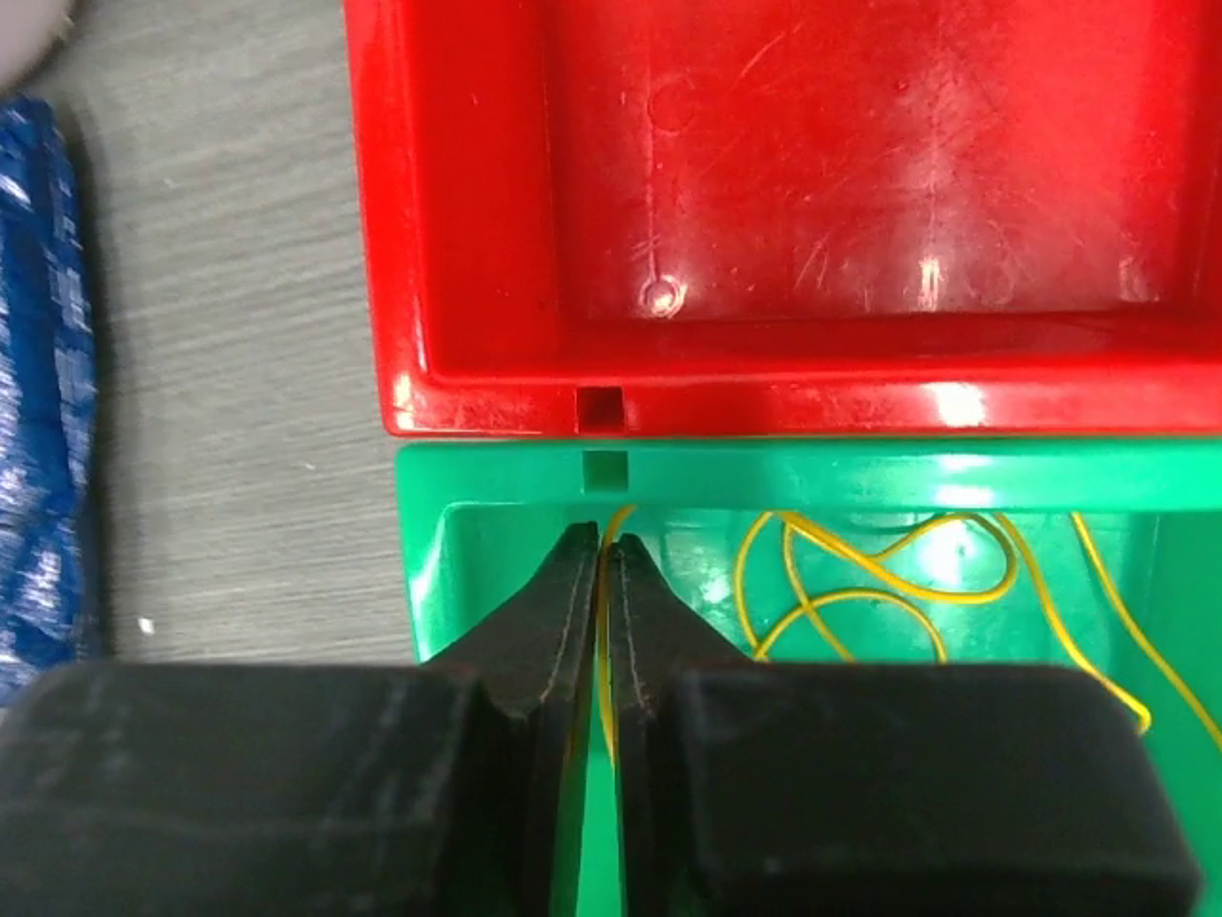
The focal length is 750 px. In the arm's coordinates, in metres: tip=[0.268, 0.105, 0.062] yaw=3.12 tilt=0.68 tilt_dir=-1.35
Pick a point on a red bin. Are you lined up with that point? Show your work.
Red bin: pixel (764, 191)
Going straight down, the gripper lands at: (636, 491)
Error right in the image ≈ 0.028 m
Error up in the image ≈ 0.073 m
Image right, in the arm's axes = (cos(yaw), sin(yaw)) = (cos(3.12), sin(3.12)) = (-1.000, 0.022)
Image up, in the arm's axes = (-sin(yaw), cos(yaw)) = (-0.022, -1.000)
Move = error right * image right + error up * image up = 0.028 * (-1.000, 0.022) + 0.073 * (-0.022, -1.000) = (-0.030, -0.072) m
Target = tip + move = (0.268, 0.105) + (-0.030, -0.072) = (0.238, 0.033) m
Distance to move = sqrt((-0.030)^2 + (-0.072)^2) = 0.078 m
Lined up (within 0.02 m)? 0.078 >= 0.02, so no
